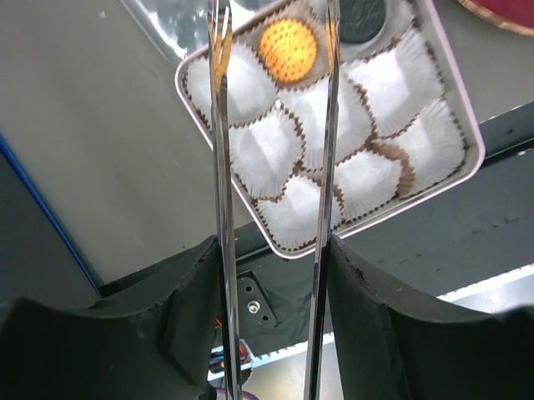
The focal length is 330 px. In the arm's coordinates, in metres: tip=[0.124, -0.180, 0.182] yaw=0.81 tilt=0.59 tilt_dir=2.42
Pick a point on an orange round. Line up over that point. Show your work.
Orange round: at (288, 43)
Going straight down, the gripper lands at: (280, 177)
Gap right in the picture ≈ 0.007 m
Gap up in the picture ≈ 0.109 m
Picture right, in the arm's axes = (cos(yaw), sin(yaw)) = (cos(0.81), sin(0.81)) = (0.689, 0.724)
Picture up, in the arm's axes = (-sin(yaw), cos(yaw)) = (-0.724, 0.689)
Move = gap right × picture right + gap up × picture up = 0.007 × (0.689, 0.724) + 0.109 × (-0.724, 0.689) = (-0.074, 0.080) m
New position = tip + move = (0.124, -0.180) + (-0.074, 0.080) = (0.050, -0.100) m
Distance to move = √((-0.074)² + 0.080²) = 0.109 m
Already lined up (within 0.02 m)? 0.109 ≥ 0.02, so no
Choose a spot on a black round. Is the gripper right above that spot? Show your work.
Black round: at (362, 18)
Going straight down, the gripper lands at: (280, 177)
Gap right in the picture ≈ 0.064 m
Gap up in the picture ≈ 0.126 m
Picture right, in the arm's axes = (cos(yaw), sin(yaw)) = (cos(0.81), sin(0.81)) = (0.689, 0.724)
Picture up, in the arm's axes = (-sin(yaw), cos(yaw)) = (-0.724, 0.689)
Move = gap right × picture right + gap up × picture up = 0.064 × (0.689, 0.724) + 0.126 × (-0.724, 0.689) = (-0.047, 0.133) m
New position = tip + move = (0.124, -0.180) + (-0.047, 0.133) = (0.077, -0.047) m
Distance to move = √((-0.047)² + 0.133²) = 0.141 m
Lined up (within 0.02 m)? 0.141 ≥ 0.02, so no
